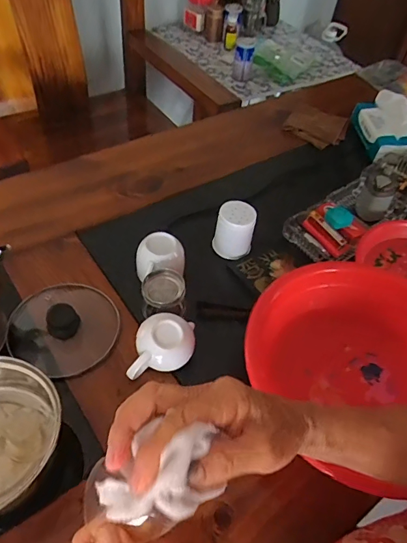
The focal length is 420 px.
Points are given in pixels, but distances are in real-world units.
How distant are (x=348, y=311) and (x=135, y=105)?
110.7 centimetres

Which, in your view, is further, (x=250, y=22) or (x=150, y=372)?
(x=250, y=22)

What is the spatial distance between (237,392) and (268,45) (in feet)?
4.862

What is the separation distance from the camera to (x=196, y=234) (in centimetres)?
74.4

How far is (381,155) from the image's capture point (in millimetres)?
915

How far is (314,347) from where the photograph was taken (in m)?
0.613

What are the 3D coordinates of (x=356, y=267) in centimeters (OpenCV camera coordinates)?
(22.0, -0.6, 60.0)

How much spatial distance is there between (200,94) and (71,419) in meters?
0.914

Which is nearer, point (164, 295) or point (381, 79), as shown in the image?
point (164, 295)

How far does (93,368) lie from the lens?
0.571 meters

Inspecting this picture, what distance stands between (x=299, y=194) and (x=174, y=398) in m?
0.672

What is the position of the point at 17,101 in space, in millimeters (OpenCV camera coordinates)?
(-635, -580, 1449)

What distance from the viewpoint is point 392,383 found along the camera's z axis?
58.5 centimetres

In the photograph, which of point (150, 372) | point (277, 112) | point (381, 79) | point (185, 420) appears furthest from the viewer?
point (381, 79)

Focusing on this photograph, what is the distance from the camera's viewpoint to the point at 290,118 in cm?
97.7

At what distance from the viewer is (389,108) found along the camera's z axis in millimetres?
935

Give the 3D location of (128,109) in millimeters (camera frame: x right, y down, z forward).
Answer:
(-255, -553, 1437)

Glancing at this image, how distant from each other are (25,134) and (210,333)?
1.044 meters

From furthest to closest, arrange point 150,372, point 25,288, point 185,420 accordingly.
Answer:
1. point 25,288
2. point 150,372
3. point 185,420

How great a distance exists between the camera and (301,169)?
2.900ft

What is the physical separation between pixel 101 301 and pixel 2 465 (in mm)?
247

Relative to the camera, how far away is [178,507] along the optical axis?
9.18 inches

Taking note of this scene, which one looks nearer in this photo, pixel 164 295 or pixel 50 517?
pixel 50 517
